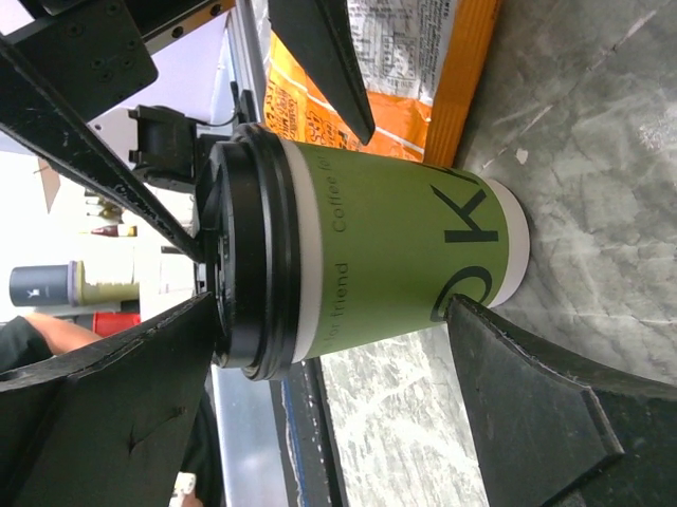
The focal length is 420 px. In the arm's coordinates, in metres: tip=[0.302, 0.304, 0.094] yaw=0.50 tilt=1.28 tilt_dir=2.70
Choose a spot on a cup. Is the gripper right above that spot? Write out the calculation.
Cup: at (349, 248)
Where the gripper would land: (497, 293)
Offset right in the picture ~ 0.028 m, ignoring height (the point only appears left of the landing spot because of the viewpoint)
Offset up in the picture ~ 0.019 m
Picture right, in the arm's axes = (cos(yaw), sin(yaw)) = (cos(0.50), sin(0.50)) = (0.878, 0.479)
Picture up, in the arm's axes = (-sin(yaw), cos(yaw)) = (-0.479, 0.878)
Move = offset right * picture right + offset up * picture up = 0.028 * (0.878, 0.479) + 0.019 * (-0.479, 0.878) = (0.015, 0.030) m
New position = tip + move = (0.302, 0.304) + (0.015, 0.030) = (0.317, 0.334) m
Length of the move = sqrt(0.015**2 + 0.030**2) = 0.034 m
Lined up (within 0.02 m)? 0.034 >= 0.02, so no
